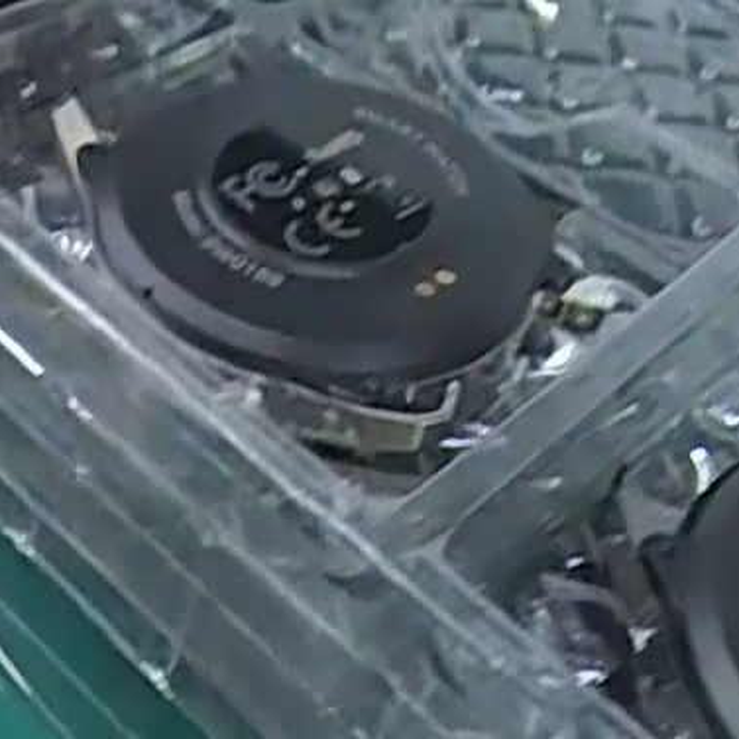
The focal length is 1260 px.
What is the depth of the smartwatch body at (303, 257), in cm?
12.4
